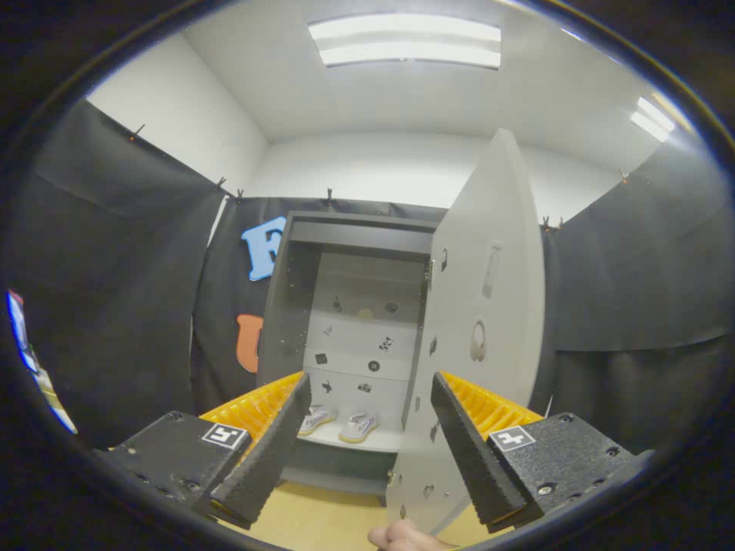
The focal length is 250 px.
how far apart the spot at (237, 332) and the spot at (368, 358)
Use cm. 69.2
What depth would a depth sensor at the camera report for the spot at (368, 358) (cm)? 72.7
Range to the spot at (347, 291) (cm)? 80.1
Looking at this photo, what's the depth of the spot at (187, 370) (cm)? 95.6
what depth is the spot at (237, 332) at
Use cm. 104.4
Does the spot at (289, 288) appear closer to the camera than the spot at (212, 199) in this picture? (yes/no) yes
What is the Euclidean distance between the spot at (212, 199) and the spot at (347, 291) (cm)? 106.4
